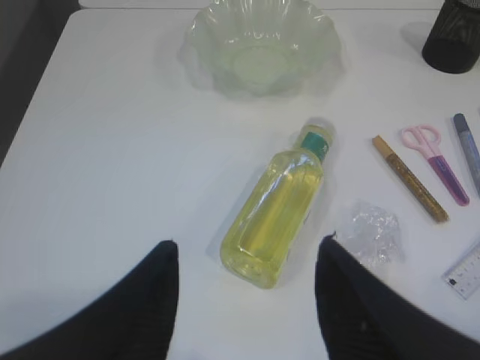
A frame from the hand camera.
vertically in the picture, does the ruler @ (462, 277) go down or up to reach the gold glue stick @ (415, 187)?
Up

Does the bottle @ (259, 239) appear to the left or to the right of the ruler @ (462, 277) in the frame?
Left

What horizontal direction, left or right, takes the gold glue stick @ (415, 187) to the bottle @ (259, 239) in this picture?
Left

In the robot's view, is the bottle @ (259, 239) narrower than 4 cm?
No

